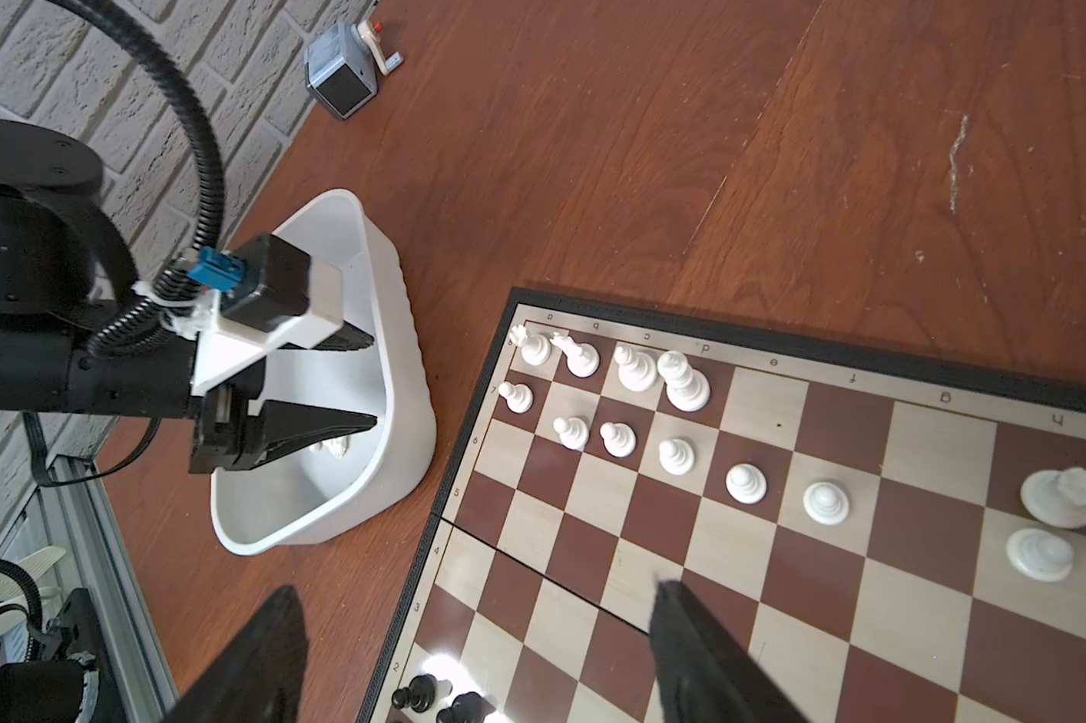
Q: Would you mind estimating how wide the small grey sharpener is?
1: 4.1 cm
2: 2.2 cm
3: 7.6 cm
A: 3
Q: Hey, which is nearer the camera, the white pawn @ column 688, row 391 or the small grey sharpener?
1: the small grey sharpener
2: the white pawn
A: 2
